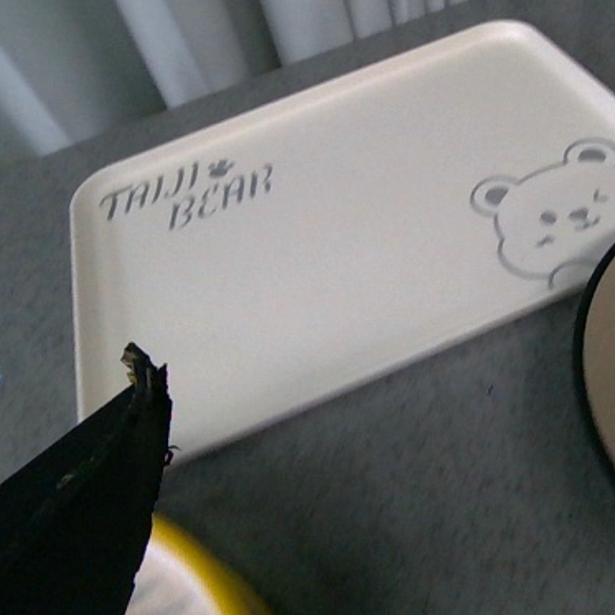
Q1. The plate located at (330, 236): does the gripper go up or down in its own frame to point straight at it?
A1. Move down.

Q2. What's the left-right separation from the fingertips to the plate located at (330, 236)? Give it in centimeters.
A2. 3.7 cm left, approximately.

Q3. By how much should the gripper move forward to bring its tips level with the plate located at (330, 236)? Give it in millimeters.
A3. 302 mm or so.

